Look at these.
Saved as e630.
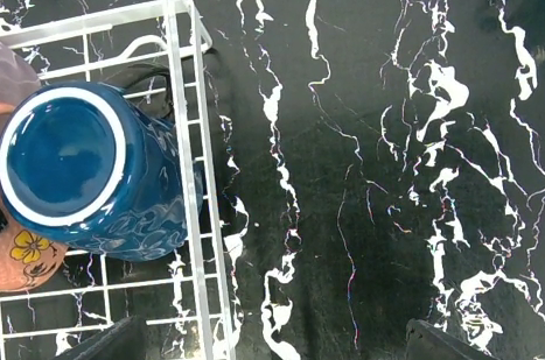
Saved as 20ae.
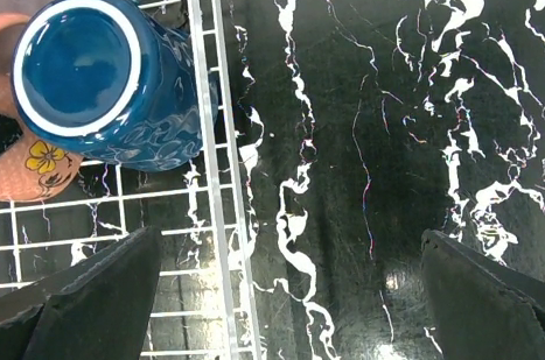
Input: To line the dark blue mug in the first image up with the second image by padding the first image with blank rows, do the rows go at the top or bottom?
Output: Bottom.
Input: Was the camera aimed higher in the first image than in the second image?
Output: Yes.
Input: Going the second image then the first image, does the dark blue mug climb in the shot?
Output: No.
